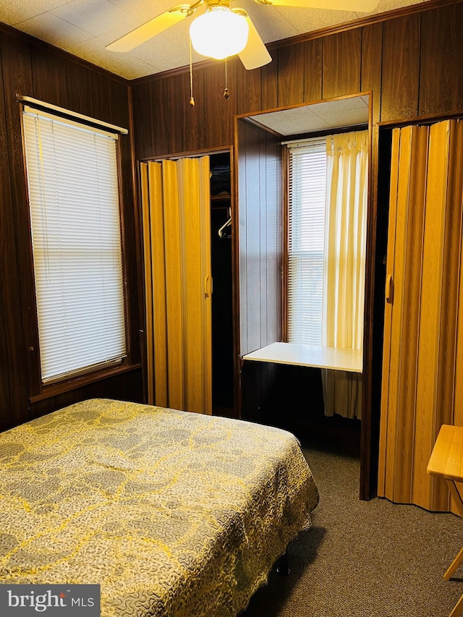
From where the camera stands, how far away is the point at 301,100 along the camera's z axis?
8.50 ft

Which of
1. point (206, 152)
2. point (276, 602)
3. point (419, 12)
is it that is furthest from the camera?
point (206, 152)

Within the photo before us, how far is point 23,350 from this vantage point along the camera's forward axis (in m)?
2.52

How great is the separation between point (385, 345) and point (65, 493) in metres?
1.79

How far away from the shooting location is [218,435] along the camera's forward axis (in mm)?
2105

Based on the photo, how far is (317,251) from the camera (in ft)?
11.4

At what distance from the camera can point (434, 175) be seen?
2287mm

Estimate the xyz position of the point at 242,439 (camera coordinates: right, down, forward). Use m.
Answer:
(0.05, 0.61, 2.06)

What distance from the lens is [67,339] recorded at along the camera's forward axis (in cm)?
281

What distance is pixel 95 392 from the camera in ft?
9.77

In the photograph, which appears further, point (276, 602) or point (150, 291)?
point (150, 291)

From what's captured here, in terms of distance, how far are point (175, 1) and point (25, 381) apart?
214 cm

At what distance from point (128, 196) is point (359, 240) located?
1727 mm

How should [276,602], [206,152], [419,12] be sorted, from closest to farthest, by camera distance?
[276,602] < [419,12] < [206,152]

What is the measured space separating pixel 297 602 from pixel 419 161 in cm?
219

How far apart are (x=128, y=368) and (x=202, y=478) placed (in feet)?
5.52

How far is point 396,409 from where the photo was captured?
8.19ft

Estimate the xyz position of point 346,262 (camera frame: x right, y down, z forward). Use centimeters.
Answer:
(86, -34, 330)

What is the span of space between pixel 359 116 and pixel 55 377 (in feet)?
8.70

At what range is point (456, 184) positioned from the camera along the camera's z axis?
2.25 m

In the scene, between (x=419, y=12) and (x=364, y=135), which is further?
(x=364, y=135)

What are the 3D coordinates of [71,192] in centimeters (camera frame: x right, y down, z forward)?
(-102, -74, 281)
